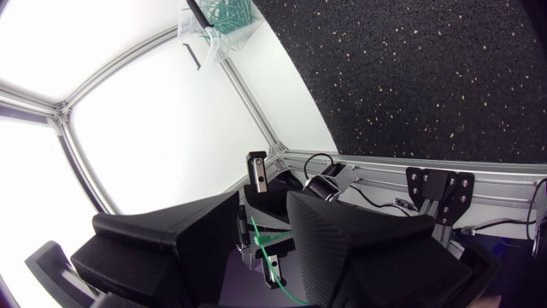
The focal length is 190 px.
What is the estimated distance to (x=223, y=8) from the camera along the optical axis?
441 millimetres

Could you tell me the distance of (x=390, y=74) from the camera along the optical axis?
10.67 inches

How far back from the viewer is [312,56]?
39.8 cm

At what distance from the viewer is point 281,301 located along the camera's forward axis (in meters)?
1.09

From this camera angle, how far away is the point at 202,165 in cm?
76.1

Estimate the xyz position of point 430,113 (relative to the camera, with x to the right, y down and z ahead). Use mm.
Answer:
(281, -53, 239)

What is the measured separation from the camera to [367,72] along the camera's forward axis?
31.0cm

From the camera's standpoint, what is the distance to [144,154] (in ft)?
2.16

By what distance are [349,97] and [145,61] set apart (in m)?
0.76

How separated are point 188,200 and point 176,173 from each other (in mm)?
125

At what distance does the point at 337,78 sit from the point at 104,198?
2.912 ft

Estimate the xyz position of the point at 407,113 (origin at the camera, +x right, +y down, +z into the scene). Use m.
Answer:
(0.259, -0.057, 0.284)

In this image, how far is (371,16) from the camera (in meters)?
0.23

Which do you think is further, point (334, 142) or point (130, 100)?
point (130, 100)

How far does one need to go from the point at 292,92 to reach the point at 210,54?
0.27 meters

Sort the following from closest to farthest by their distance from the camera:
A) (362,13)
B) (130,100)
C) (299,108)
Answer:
(362,13) → (299,108) → (130,100)

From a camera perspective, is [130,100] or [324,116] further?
[130,100]
